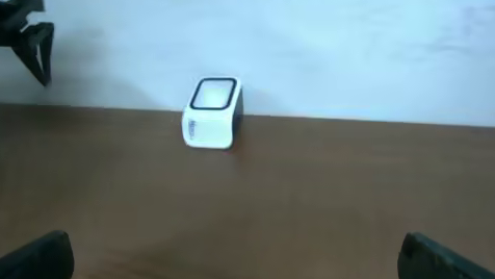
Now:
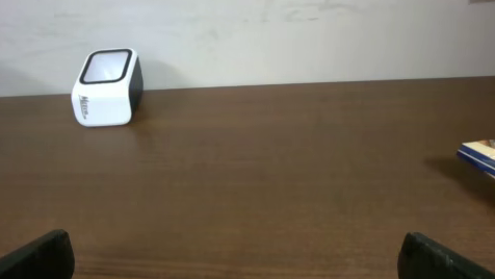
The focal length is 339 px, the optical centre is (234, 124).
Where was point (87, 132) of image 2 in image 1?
[192, 152]
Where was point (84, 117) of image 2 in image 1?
[191, 138]
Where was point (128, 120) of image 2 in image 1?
[229, 145]
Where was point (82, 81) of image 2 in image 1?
[192, 106]
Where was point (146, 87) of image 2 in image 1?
[246, 112]
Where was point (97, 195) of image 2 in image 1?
[203, 215]
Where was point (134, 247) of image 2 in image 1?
[235, 271]
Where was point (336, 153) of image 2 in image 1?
[435, 207]
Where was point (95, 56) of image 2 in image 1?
[204, 83]
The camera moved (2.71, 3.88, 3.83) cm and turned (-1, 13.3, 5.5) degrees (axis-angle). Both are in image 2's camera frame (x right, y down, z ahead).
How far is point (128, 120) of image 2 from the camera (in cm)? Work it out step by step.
In image 1: (229, 145)
Lens distortion: small
Corrected for the turn = (229, 145) rotated by (1, -13.3, -5.5) degrees = (151, 144)
Parallax in y = 144 − 120 = 24 px
Pixels from centre = 144 − 124 = 20 px
Depth = (focal length × move down − pixels from centre × move ahead) ÷ parallax = (339 × 3.88 − 20 × 3.83) ÷ 24 = (1315.32 − 76.6) ÷ 24 = 1238.72 ÷ 24 = 51.6 cm
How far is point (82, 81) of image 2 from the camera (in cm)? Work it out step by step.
In image 1: (192, 106)
Lens distortion: small
Corrected for the turn = (192, 106) rotated by (1, -13.3, -5.5) degrees = (106, 107)
Parallax in y = 107 − 81 = 26 px
Pixels from centre = 107 − 124 = -17 px
Depth = (focal length × move down − pixels from centre × move ahead) ÷ parallax = (339 × 3.88 − (-17) × 3.83) ÷ 26 = (1315.32 − (-65.11)) ÷ 26 = 1380.43 ÷ 26 = 53.1 cm
